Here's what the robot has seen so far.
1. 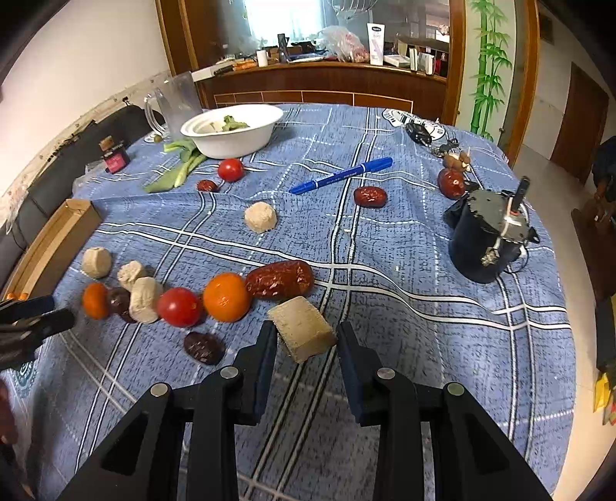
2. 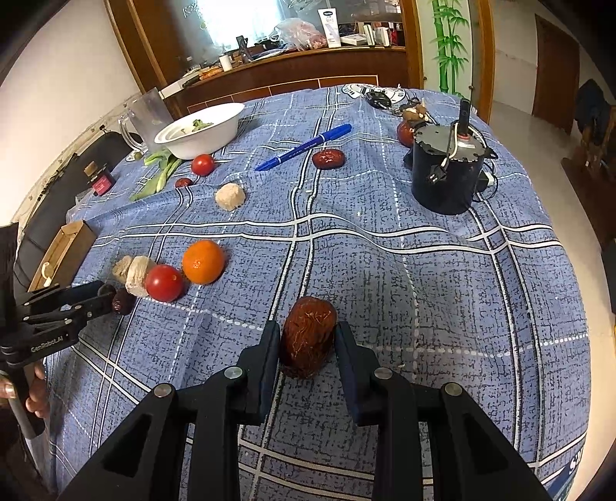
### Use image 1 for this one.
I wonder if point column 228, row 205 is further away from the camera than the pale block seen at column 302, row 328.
yes

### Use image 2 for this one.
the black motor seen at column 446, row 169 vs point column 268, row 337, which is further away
the black motor seen at column 446, row 169

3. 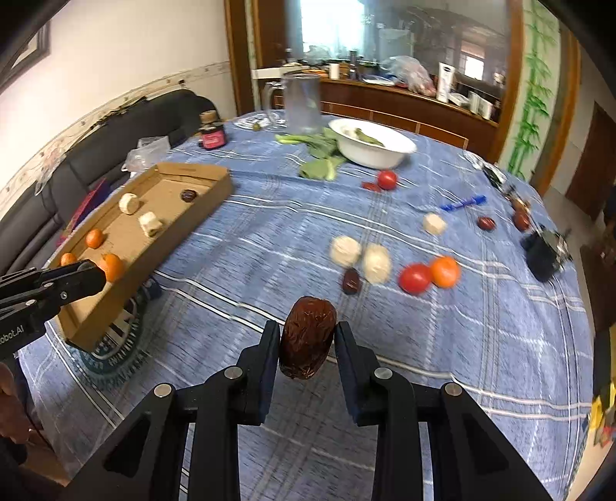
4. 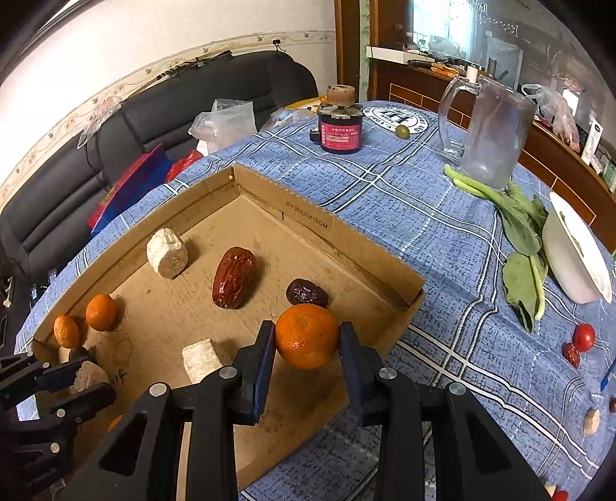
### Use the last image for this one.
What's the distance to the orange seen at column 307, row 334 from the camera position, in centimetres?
approx. 10.5 cm

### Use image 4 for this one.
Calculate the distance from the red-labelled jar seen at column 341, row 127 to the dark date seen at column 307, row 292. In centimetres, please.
approx. 21.5 cm

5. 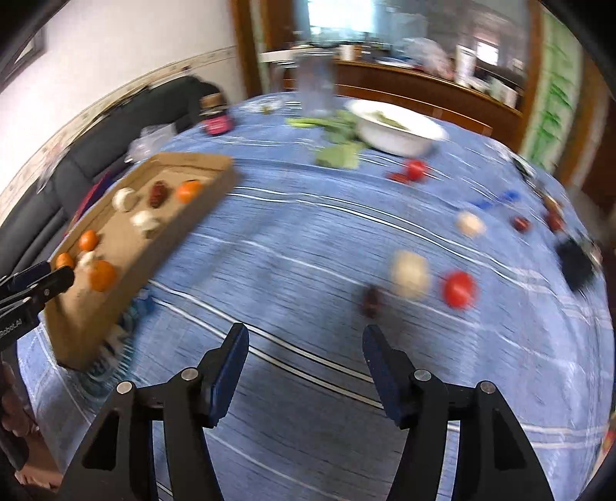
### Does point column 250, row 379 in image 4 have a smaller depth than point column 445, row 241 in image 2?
yes

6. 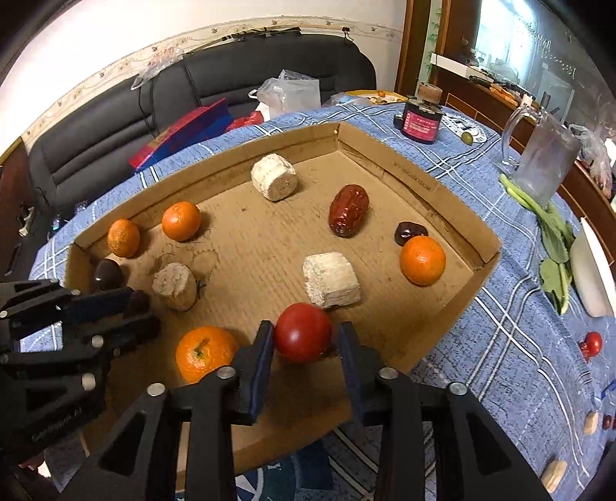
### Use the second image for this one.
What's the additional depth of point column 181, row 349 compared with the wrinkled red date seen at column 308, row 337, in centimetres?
approx. 3.8 cm

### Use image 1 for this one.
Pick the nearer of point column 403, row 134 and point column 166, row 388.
point column 166, row 388

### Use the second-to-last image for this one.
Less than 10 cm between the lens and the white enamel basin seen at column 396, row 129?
no

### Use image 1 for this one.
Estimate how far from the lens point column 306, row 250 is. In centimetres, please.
approx. 18.8 cm

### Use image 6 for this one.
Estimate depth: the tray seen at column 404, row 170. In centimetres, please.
approx. 18.3 cm

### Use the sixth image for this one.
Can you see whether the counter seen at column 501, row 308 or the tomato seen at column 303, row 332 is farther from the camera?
the counter

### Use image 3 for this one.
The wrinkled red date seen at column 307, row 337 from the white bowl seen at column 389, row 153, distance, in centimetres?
approx. 32.6 cm

